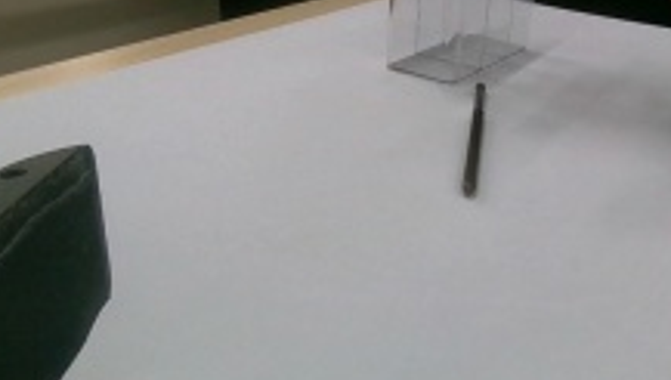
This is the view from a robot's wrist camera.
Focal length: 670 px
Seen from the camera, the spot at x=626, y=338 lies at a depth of 241 mm.
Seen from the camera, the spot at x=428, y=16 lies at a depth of 457 mm.
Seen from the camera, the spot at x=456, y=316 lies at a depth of 251 mm.
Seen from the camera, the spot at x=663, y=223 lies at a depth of 310 mm.
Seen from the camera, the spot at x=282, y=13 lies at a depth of 656 mm.
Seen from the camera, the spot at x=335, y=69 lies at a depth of 488 mm.
